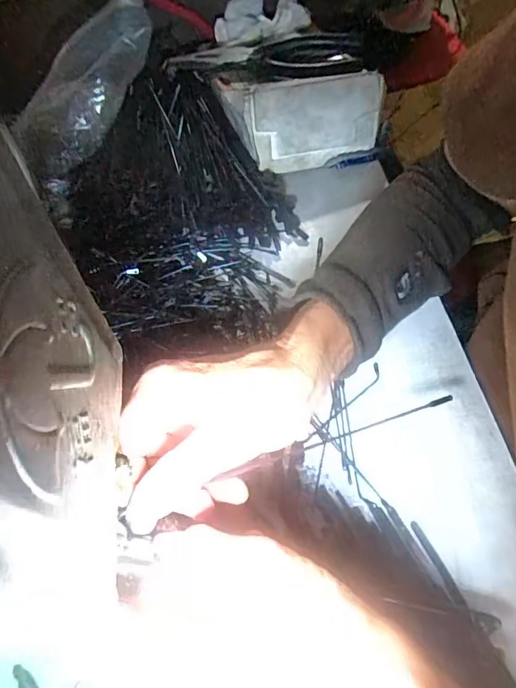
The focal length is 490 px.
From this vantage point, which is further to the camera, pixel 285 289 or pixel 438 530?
pixel 285 289

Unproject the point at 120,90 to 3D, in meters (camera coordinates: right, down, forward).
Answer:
(-0.121, -0.222, 0.418)

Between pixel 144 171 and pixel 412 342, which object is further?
pixel 144 171

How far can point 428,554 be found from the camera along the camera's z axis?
0.896 ft

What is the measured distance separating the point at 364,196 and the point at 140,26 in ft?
0.761

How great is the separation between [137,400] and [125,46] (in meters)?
0.317

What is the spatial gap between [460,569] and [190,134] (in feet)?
1.269

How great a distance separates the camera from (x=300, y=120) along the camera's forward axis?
414mm

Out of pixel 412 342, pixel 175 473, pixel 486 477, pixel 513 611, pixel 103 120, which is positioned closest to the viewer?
pixel 175 473

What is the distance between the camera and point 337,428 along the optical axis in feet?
1.031

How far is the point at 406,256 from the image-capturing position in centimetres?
30.4

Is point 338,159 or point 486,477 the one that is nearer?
point 486,477

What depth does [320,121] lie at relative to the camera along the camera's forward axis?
16.52 inches

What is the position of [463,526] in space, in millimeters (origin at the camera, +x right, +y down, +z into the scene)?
(116, 103, 280)

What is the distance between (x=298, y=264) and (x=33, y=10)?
0.375 metres

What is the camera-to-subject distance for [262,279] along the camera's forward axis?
15.24 inches

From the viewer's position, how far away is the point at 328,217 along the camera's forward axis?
1.375ft

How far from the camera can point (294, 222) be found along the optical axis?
0.413m

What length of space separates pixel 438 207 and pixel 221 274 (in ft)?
0.538

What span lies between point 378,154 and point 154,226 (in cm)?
21.7

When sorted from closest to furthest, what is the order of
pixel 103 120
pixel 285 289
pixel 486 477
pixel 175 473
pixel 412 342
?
pixel 175 473 < pixel 486 477 < pixel 412 342 < pixel 285 289 < pixel 103 120

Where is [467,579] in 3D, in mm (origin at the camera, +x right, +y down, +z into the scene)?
(112, 125, 266)

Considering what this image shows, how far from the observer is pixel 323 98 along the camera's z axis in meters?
0.408
